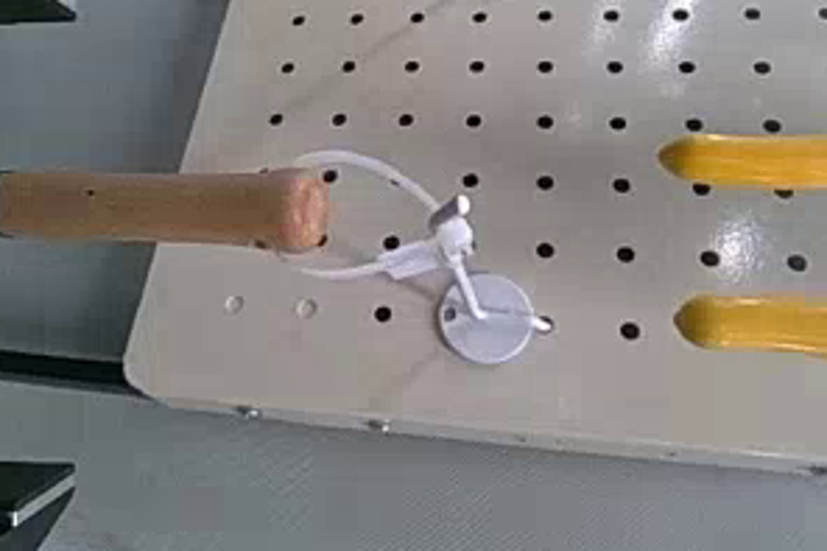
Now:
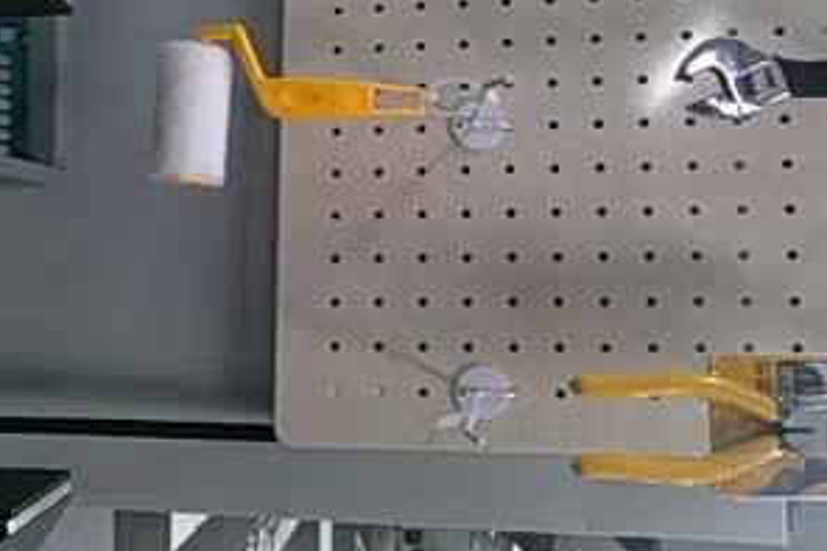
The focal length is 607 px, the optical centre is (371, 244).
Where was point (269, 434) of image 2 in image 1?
[116, 373]
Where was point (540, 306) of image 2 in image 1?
[591, 191]
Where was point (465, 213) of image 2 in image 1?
[475, 67]
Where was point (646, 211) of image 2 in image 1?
[760, 67]
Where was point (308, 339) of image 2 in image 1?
hidden
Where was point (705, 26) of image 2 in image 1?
out of view
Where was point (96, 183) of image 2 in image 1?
[3, 67]
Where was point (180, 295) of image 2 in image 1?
hidden
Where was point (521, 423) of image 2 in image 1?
[555, 379]
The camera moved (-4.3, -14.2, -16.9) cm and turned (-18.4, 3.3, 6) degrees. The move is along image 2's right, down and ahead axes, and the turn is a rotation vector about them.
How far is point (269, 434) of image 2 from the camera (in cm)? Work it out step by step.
In image 1: (116, 373)
Lens distortion: small
Corrected for the turn = (116, 373) rotated by (18.4, -3.3, -6) degrees = (85, 205)
Disparity in y = 205 - 434 = -229 px
Pixels from centre = 205 - 244 = -39 px
Depth = (focal length * move down - pixels from centre * move ahead) / disparity = (607 * (-14.2) - (-39) * (-16.9)) / (-229) = (-8619.4 - 659.1) / (-229) = -9278.5 / (-229) = 40.5 cm
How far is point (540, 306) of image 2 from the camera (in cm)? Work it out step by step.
In image 1: (591, 191)
Lens distortion: small
Corrected for the turn = (591, 191) rotated by (18.4, -3.3, -6) degrees = (552, -39)
Disparity in y = -39 - 306 = -345 px
Pixels from centre = -39 - 244 = -283 px
Depth = (focal length * move down - pixels from centre * move ahead) / disparity = (607 * (-14.2) - (-283) * (-16.9)) / (-345) = (-8619.4 - 4782.7) / (-345) = -13402.1 / (-345) = 38.8 cm
